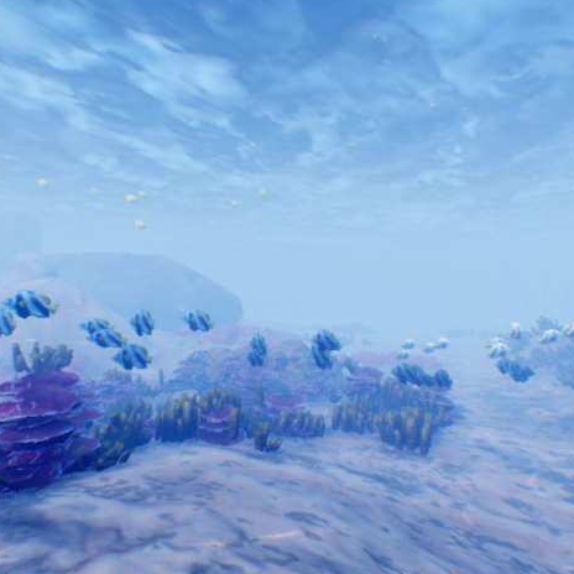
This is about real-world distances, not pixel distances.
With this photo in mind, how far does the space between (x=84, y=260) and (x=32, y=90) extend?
1535 cm

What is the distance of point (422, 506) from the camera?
5951mm

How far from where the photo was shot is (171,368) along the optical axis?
16.9 metres

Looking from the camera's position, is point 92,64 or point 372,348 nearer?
point 92,64

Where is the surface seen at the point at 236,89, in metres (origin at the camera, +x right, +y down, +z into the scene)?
(-2.33, -8.94, 17.88)

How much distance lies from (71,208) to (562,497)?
4610cm

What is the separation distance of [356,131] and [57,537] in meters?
23.1

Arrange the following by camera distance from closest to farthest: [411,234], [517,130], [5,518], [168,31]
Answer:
[5,518]
[168,31]
[517,130]
[411,234]

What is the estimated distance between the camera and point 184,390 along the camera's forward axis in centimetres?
1372

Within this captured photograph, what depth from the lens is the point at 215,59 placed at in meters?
15.6

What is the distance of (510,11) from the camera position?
1344 centimetres

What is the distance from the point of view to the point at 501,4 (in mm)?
13092

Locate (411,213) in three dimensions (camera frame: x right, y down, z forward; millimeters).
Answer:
(13293, -7973, 43928)

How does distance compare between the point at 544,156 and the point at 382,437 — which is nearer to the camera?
the point at 382,437

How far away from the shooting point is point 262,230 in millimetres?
55186

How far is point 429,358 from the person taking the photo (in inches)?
774

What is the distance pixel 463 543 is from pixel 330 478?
1.87 m

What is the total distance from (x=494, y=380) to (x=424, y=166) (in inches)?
670

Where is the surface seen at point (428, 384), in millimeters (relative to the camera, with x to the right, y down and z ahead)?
(3348, 2324, 9696)

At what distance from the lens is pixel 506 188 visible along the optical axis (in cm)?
3432

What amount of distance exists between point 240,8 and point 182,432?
42.8ft

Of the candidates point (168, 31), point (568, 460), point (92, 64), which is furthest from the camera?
point (92, 64)

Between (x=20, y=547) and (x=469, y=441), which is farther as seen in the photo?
(x=469, y=441)
